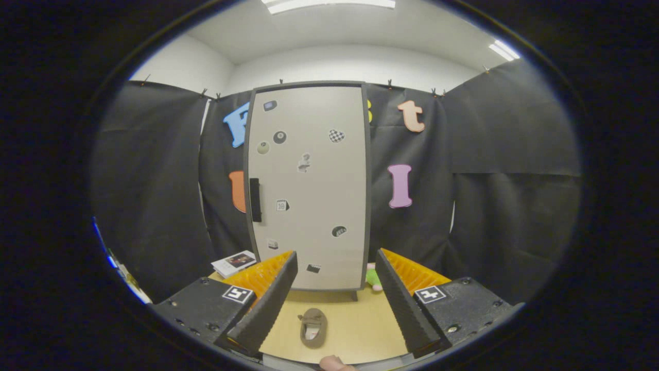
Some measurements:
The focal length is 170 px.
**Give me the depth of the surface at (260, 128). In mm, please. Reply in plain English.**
From where the picture was taken, the surface at (260, 128) is about 458 millimetres away.

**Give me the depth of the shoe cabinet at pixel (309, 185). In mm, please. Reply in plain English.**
From where the picture was taken, the shoe cabinet at pixel (309, 185) is about 480 millimetres away.

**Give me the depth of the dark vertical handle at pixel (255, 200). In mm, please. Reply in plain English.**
From where the picture was taken, the dark vertical handle at pixel (255, 200) is about 469 millimetres away.

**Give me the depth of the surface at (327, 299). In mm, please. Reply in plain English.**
From where the picture was taken, the surface at (327, 299) is about 586 millimetres away.

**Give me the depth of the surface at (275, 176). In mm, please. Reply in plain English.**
From where the picture was taken, the surface at (275, 176) is about 476 millimetres away.

